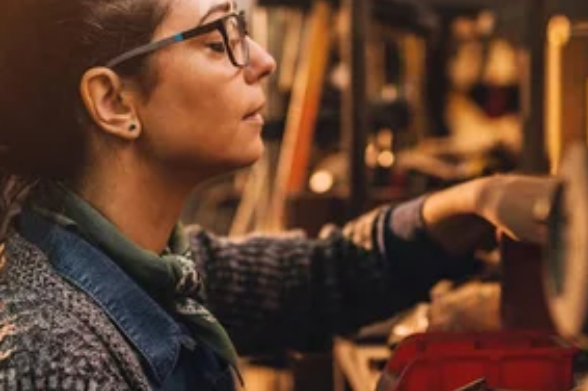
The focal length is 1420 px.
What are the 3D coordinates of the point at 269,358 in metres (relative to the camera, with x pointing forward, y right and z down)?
(2.24, -0.04, 0.26)

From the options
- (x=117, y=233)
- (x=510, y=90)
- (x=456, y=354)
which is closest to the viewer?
(x=456, y=354)

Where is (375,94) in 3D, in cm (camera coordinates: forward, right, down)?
(318, 18, -22)

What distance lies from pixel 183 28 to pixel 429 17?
1213 millimetres

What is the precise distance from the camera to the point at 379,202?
235cm

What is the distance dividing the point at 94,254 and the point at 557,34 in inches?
28.4

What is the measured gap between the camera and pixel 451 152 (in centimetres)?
295

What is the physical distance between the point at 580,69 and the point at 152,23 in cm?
60

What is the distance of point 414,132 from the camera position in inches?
134

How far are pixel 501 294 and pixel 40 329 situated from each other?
21.2 inches

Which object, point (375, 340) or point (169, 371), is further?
point (375, 340)

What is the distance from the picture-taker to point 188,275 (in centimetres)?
174

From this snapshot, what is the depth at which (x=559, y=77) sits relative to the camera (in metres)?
1.93

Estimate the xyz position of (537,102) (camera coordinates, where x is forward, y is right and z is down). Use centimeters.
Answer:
(208, 36, -13)

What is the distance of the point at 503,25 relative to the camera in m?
2.89

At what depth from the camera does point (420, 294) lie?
1.96m

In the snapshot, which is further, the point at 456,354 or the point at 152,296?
the point at 152,296

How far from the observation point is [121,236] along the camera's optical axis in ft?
5.55

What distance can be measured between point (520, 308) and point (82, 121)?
0.58m

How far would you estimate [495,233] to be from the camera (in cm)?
190

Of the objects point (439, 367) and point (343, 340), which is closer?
point (439, 367)

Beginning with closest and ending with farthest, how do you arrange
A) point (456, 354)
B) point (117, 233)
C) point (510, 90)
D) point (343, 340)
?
point (456, 354) → point (117, 233) → point (343, 340) → point (510, 90)

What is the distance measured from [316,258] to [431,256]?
0.64ft
